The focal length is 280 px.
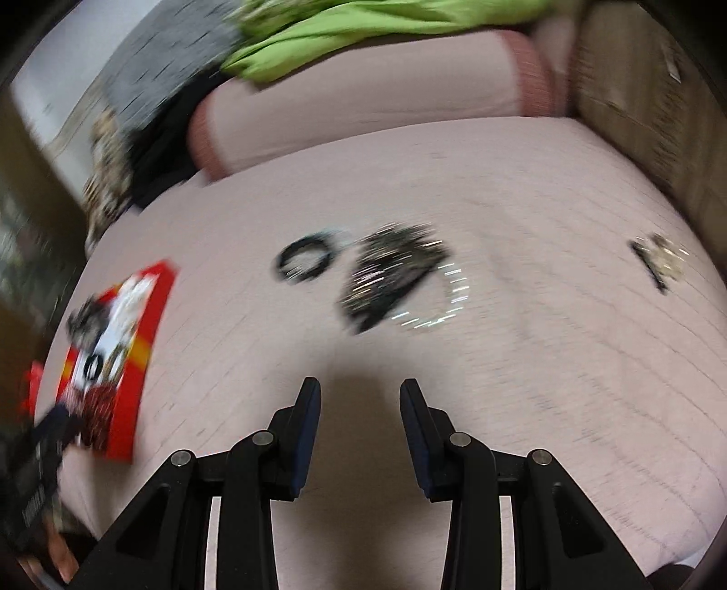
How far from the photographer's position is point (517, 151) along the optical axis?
28.5 cm

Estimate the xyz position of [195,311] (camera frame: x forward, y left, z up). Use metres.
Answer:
(0.271, 0.180, 0.002)

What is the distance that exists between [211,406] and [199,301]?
0.13 m

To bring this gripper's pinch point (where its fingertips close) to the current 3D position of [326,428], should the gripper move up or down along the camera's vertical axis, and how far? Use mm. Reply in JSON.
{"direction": "down", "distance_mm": 39}

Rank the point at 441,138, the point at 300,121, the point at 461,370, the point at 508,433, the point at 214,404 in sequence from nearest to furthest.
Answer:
the point at 508,433 → the point at 461,370 → the point at 214,404 → the point at 441,138 → the point at 300,121

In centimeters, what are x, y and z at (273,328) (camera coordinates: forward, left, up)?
(23.0, 7.2, -1.3)

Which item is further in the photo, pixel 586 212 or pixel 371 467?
pixel 586 212

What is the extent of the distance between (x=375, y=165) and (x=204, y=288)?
0.27 meters

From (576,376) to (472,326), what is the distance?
83 millimetres

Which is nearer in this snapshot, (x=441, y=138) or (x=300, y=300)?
(x=300, y=300)

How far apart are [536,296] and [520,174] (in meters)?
0.18

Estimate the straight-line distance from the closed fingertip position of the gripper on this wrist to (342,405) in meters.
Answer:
0.06

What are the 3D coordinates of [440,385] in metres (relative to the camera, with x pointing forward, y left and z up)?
(0.168, -0.051, -0.046)

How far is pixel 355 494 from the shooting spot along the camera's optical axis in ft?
0.47

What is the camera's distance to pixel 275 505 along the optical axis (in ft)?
0.48

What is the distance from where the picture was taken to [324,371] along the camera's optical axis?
0.641 feet

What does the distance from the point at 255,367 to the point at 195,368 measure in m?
0.07

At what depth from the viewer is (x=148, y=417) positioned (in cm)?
20.7

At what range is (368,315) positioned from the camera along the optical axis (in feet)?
0.68

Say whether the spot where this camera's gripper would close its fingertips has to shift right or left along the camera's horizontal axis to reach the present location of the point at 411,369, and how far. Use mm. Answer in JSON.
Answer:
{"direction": "right", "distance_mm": 34}

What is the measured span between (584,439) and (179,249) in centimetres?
52.0

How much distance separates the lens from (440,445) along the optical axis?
0.07 meters

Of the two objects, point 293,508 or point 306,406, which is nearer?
point 306,406

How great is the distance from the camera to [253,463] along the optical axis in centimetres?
6.3

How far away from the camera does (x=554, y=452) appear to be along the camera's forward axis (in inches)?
4.71

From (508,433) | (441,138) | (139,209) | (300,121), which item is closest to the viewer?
(508,433)

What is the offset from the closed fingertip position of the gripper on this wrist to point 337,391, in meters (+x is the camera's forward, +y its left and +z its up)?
(0.055, 0.015, -0.016)
